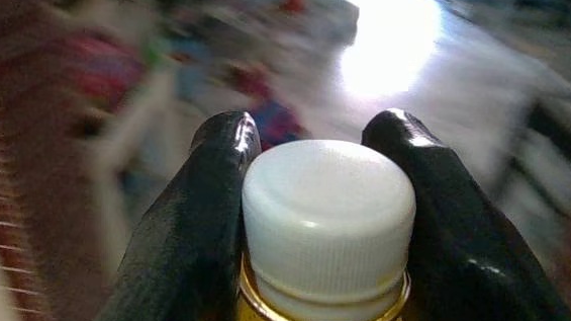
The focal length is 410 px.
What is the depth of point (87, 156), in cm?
76.2
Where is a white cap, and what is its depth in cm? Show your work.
Pixel: (329, 206)
Endpoints: (246, 233), (410, 233)
Size in the image = 410 - 246 = 164 px
Physical size ≈ 2.5 cm
Distance from the camera = focal length × physical size / size in the image = 410 × 2.5 / 164 = 6.2 cm
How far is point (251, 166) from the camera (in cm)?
7.1
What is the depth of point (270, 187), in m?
0.064
